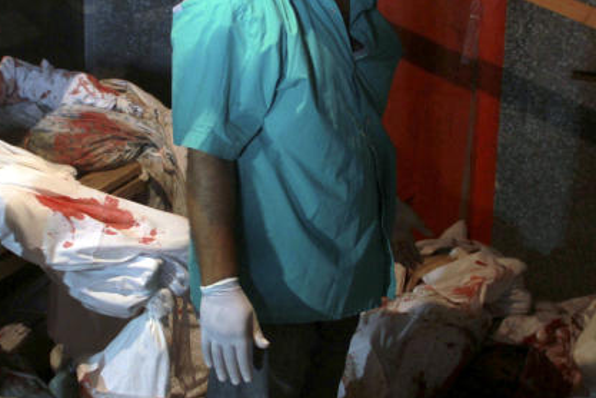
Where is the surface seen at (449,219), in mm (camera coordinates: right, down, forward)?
(653, 91, 4691)

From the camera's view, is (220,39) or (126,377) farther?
(126,377)

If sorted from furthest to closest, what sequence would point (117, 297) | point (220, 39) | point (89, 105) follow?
point (89, 105) > point (117, 297) > point (220, 39)

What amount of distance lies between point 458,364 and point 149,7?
2.27 metres

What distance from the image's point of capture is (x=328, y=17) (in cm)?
234

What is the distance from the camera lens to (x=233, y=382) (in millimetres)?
2246

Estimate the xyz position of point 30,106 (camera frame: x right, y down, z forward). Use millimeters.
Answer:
(-926, -320, 3669)

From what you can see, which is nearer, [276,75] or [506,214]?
[276,75]

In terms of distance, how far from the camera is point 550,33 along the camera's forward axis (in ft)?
14.4

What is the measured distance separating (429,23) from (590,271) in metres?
1.24

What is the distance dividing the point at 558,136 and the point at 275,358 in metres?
2.45

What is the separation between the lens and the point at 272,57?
7.12 ft

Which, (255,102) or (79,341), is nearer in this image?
(255,102)

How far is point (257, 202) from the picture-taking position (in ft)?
7.42

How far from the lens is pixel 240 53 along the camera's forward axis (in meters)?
2.17

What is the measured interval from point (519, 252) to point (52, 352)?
2.12 m

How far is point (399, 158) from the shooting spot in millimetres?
4680

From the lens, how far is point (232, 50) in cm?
216

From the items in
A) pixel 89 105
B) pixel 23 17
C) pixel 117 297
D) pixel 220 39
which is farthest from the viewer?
pixel 23 17

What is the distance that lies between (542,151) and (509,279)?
0.82 m

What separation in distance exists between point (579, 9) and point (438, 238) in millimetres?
1312

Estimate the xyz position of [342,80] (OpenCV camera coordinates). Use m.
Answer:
(0.09, -0.25, 2.33)

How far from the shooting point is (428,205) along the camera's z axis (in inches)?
185
